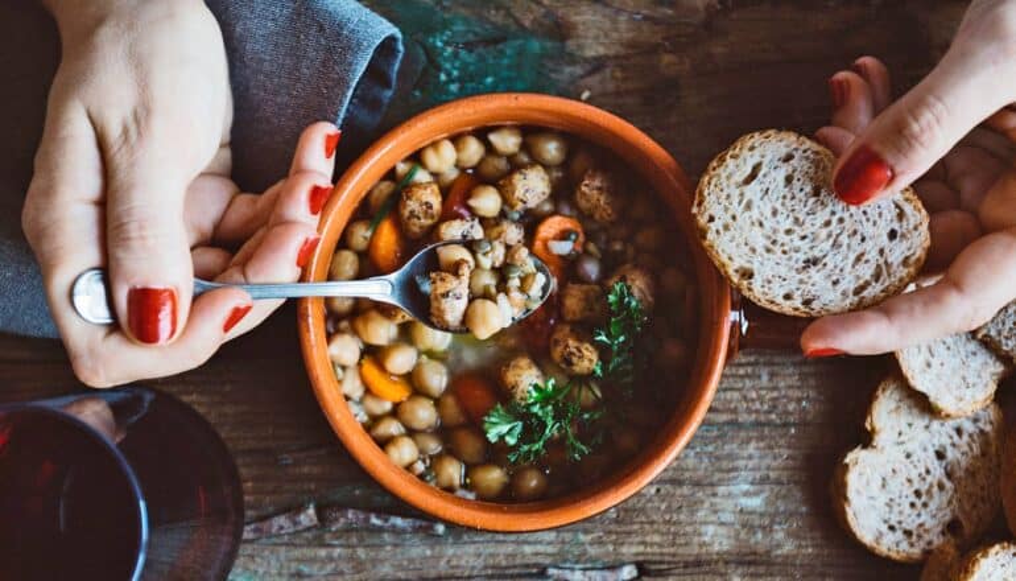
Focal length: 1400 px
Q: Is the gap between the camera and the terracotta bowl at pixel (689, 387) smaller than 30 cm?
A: no
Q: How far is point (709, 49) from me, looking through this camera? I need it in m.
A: roughly 0.531 m
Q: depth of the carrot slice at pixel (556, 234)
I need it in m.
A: roughly 0.513 m
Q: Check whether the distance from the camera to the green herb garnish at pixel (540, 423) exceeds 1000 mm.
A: no
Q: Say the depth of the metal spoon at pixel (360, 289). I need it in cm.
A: roughly 47.6 cm
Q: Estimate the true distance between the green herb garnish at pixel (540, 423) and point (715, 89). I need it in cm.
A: roughly 14.4 cm
